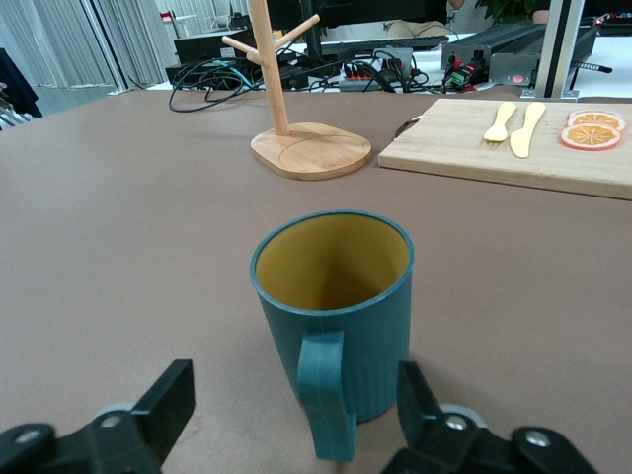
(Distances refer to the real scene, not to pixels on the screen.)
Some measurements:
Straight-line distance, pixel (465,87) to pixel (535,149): 37.0cm.
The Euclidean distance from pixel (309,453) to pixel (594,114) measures 51.7cm.
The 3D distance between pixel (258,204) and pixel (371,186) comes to 13.5cm.
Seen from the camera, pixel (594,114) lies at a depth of 47.3cm.
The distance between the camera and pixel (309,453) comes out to 20.9cm.
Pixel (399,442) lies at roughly 20.8cm from the camera.
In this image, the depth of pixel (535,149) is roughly 43.3cm.
